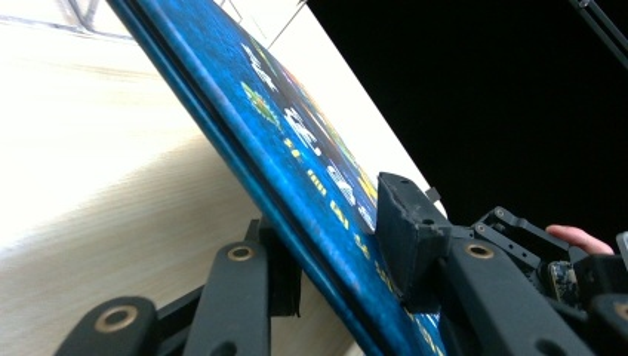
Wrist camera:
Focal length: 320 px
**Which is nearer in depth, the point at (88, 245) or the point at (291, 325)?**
The point at (88, 245).

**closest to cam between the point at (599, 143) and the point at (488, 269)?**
The point at (488, 269).

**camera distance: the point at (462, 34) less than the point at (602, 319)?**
No.

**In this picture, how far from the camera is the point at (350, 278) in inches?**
~2.7 in.

